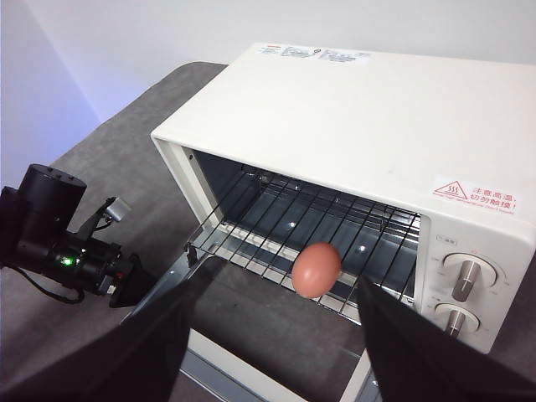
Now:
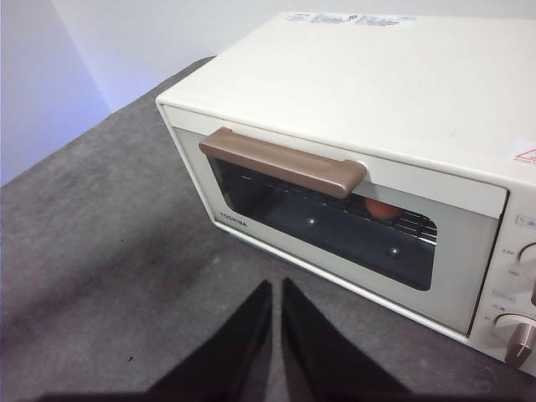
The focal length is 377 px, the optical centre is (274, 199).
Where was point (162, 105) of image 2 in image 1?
[156, 139]
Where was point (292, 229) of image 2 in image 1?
[275, 233]
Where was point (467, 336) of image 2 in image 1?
hidden
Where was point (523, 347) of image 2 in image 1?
[452, 329]
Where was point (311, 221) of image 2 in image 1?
[292, 225]
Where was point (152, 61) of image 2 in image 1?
[135, 67]
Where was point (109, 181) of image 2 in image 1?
[105, 193]
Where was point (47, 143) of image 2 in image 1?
[36, 151]
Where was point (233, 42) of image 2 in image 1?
[212, 50]
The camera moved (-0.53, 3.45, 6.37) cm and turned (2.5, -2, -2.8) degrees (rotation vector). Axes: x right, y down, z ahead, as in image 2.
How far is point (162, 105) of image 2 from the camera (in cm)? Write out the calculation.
Same point in image 1: (156, 139)
Lens distortion: small
Without the rotation = (156, 139) rotated by (-2.5, 2, 2.8) degrees = (174, 151)
Disparity in y = 151 - 105 = 46 px
Pixels from centre = 151 - 199 = -48 px
Depth = (focal length × move down - pixels from centre × move ahead) / disparity = (377 × 3.45 - (-48) × 6.37) / 46 = (1300.65 - (-305.76)) / 46 = 1606.41 / 46 = 34.9 cm
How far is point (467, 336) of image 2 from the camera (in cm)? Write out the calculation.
Same point in image 1: hidden, so can't triangulate
Estimated depth ≈ 30.4 cm
